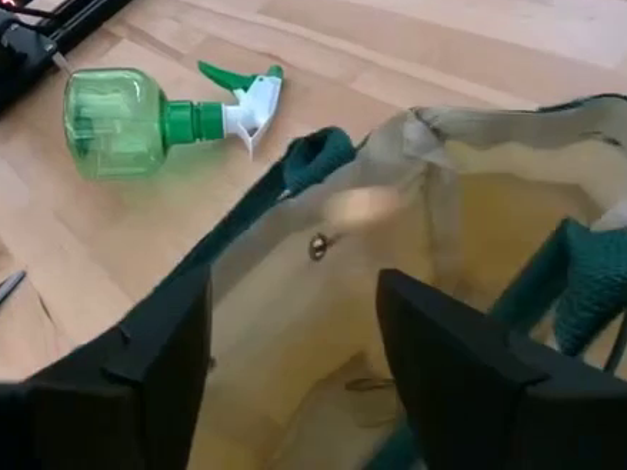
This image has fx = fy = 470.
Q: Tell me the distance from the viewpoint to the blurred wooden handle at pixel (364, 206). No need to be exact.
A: 16cm
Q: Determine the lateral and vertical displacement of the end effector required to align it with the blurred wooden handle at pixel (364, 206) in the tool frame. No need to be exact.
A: right: 3cm; up: 0cm
